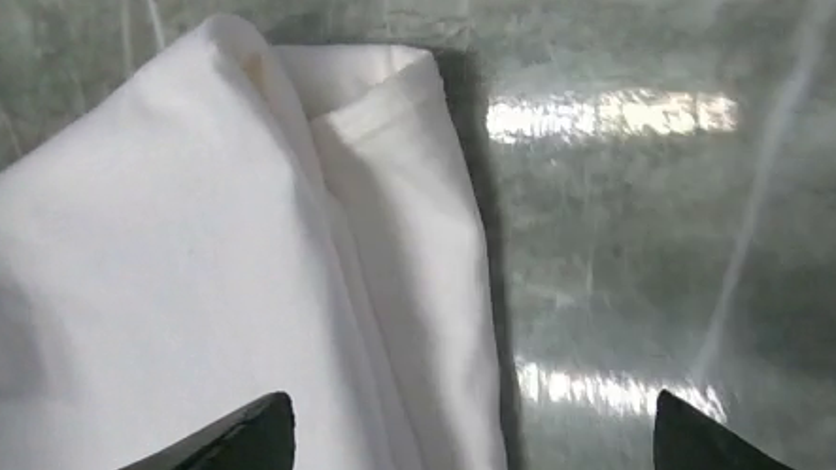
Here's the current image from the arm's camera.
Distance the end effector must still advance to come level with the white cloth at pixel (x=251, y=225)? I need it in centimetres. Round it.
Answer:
Approx. 6 cm.
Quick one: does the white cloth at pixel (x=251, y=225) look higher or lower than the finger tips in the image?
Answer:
In the image, the white cloth at pixel (x=251, y=225) appears higher than the finger tips.
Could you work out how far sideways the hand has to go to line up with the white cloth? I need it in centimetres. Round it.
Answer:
About 6 cm to the left.
